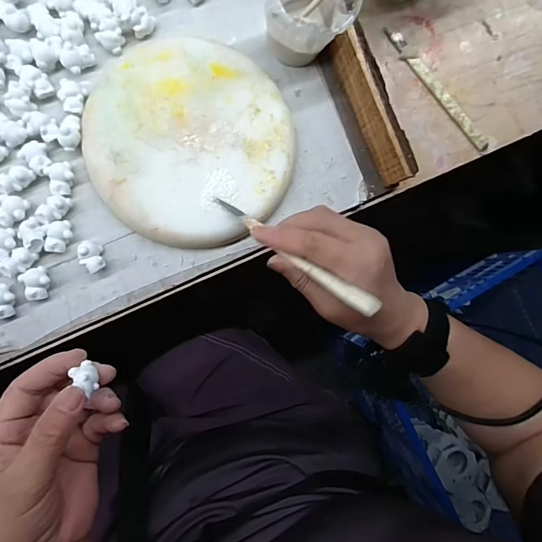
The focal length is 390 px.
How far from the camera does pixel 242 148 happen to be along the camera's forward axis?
12.45 inches

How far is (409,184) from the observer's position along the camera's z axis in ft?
1.205

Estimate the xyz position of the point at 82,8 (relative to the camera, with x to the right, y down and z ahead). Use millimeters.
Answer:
(-146, -203, 303)

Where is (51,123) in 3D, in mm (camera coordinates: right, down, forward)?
(-167, -113, 299)

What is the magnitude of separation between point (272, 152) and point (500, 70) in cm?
25.1

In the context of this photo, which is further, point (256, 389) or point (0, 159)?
point (256, 389)

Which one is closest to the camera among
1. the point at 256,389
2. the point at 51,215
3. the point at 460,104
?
the point at 51,215

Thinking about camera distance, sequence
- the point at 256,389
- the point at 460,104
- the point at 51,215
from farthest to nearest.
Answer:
the point at 256,389 → the point at 460,104 → the point at 51,215

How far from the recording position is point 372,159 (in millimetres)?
349

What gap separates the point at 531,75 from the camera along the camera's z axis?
38.7 centimetres

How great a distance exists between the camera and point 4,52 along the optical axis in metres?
0.291

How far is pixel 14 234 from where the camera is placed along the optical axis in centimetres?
29.7

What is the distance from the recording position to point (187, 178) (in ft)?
1.014

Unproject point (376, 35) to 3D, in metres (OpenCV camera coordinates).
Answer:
(0.097, -0.217, 0.361)

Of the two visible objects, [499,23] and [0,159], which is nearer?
[0,159]

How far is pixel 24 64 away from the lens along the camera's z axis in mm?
297

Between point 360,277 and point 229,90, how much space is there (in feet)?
0.599

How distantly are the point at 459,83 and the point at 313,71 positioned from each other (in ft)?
0.480

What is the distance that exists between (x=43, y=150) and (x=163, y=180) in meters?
0.092

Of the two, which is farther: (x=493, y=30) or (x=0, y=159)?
(x=493, y=30)

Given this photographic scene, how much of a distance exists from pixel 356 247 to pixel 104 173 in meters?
0.198

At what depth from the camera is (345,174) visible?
13.79 inches

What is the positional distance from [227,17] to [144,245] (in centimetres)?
20.6
